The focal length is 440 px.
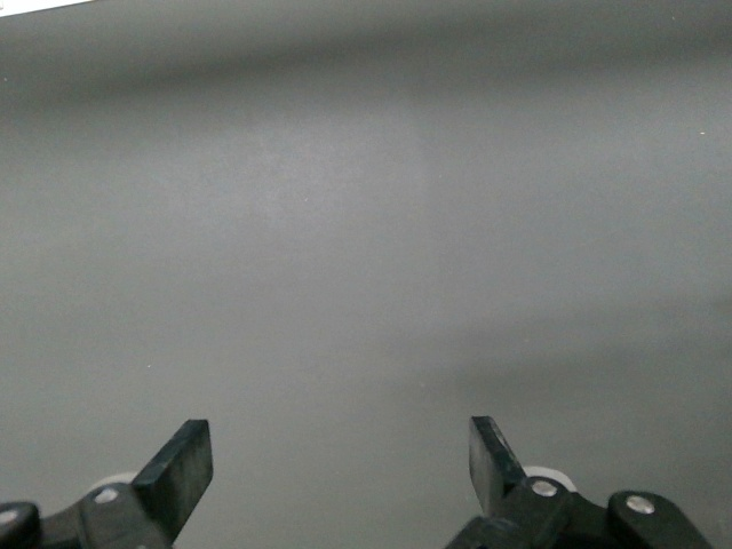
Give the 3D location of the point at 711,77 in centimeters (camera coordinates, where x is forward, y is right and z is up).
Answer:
(57.4, 44.6, 26.4)

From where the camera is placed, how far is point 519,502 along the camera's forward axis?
0.333 feet

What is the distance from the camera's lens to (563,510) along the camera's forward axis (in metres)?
0.098

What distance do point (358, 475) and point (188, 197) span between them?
469 mm

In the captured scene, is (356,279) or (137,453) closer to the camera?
(356,279)

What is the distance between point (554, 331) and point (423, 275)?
0.199 m

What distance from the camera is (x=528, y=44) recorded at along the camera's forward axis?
57.9 centimetres

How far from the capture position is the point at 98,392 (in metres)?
0.654

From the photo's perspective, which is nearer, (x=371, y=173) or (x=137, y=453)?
(x=371, y=173)

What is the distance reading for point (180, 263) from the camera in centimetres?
62.9

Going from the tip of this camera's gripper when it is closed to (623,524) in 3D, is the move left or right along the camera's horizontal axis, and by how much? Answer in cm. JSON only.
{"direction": "right", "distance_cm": 6.3}

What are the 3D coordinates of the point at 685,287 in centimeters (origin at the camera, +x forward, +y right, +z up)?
(60.4, 43.4, -1.1)

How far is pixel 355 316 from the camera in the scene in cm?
62.6

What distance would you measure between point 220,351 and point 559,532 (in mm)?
605

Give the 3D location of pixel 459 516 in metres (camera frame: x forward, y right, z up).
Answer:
(0.650, 0.132, -0.350)

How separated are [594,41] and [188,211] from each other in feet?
1.941

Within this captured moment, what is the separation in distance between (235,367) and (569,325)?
478mm

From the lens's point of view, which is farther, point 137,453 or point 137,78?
point 137,453

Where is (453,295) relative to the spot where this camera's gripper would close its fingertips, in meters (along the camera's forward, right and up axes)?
(0.453, 0.127, 0.040)

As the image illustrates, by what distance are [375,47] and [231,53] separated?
7.69 inches

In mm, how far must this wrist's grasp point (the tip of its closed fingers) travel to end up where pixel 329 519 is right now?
580

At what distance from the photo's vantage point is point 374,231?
613mm

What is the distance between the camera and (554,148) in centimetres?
59.1

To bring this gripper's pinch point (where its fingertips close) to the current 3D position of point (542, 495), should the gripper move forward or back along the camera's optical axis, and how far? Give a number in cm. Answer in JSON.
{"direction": "back", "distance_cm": 6.3}

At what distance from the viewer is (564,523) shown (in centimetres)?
9.6
